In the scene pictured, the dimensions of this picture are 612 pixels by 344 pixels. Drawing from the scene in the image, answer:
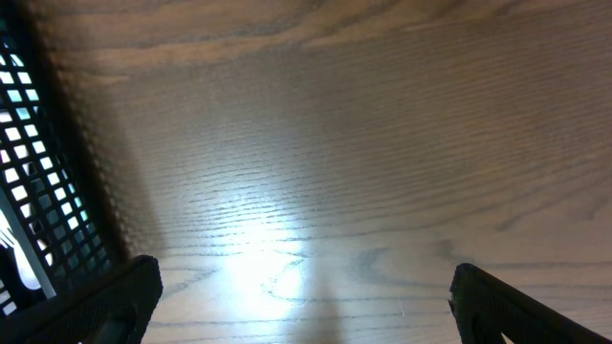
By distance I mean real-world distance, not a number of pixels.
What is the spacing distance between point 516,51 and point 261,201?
0.235 metres

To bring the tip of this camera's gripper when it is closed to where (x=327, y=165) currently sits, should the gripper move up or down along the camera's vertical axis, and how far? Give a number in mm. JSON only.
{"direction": "up", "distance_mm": 39}

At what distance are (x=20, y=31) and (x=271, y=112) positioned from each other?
19.6 centimetres

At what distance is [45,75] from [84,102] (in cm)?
3.3

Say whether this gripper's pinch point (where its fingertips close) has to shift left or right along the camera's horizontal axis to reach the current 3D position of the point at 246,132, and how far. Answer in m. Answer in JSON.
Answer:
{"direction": "left", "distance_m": 0.047}

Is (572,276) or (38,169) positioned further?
(572,276)

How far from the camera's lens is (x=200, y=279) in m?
0.297

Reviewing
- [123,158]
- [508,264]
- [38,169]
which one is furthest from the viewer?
[508,264]

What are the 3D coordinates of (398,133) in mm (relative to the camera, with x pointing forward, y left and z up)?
(254, -78, 31)

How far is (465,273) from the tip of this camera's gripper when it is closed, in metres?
0.047

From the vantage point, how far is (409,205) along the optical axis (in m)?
0.271

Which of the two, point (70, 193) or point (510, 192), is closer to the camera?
point (70, 193)

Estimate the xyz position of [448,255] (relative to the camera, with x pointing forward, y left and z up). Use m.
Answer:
(0.284, -0.134, -0.078)

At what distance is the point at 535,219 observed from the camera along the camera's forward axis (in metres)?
0.273

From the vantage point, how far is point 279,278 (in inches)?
11.62

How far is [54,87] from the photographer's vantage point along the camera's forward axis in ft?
0.812

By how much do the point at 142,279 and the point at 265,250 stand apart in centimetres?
20.4

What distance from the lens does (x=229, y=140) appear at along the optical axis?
259mm

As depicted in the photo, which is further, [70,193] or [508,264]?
[508,264]

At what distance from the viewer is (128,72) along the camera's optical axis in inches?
9.63

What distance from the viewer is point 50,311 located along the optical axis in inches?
2.45

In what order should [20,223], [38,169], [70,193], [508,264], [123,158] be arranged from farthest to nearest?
[508,264]
[123,158]
[70,193]
[38,169]
[20,223]

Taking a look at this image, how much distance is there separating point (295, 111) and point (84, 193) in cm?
18.9

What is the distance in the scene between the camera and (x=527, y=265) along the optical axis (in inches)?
11.24

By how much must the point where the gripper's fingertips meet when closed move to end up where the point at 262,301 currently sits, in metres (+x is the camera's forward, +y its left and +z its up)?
(0.208, 0.040, -0.093)

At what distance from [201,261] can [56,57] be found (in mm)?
206

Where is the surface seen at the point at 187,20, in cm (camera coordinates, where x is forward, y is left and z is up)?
(23.3, 8.7, 11.4)
